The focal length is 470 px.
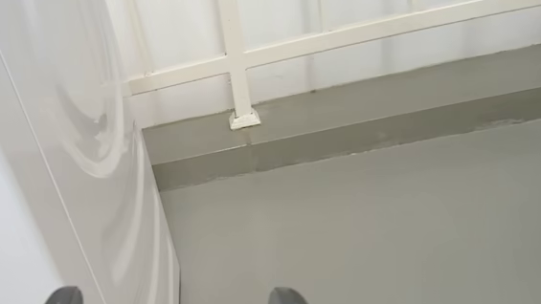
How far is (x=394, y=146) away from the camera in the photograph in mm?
1164

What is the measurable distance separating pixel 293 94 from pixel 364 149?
0.957ft

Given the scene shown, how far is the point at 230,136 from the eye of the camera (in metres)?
1.18

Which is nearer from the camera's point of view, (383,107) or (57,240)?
(57,240)

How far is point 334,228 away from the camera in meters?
0.90

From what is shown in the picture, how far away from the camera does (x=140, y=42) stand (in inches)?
46.25

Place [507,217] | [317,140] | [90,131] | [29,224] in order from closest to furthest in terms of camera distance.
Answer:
[29,224], [90,131], [507,217], [317,140]

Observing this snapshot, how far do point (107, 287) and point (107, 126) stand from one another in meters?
0.20

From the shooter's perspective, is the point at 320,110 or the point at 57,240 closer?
the point at 57,240

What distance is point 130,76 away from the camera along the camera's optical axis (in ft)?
3.92

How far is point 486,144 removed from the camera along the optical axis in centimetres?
111.6

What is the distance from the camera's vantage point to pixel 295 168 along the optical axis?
1139 mm

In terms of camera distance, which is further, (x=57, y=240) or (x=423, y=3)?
(x=423, y=3)

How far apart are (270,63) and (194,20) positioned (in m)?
0.20

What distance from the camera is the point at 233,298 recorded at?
0.75m

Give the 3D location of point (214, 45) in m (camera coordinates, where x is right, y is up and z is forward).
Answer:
(-0.141, 0.252, 1.218)

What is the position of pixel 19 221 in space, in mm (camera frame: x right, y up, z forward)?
(-150, -38, 262)

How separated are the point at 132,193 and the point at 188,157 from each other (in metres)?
0.56

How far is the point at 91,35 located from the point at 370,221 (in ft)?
1.96

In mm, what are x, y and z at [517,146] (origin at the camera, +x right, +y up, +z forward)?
(481, 0, 1090)

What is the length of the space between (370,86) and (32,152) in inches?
44.23

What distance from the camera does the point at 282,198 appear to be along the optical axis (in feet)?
3.36

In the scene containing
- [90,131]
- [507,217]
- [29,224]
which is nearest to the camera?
[29,224]
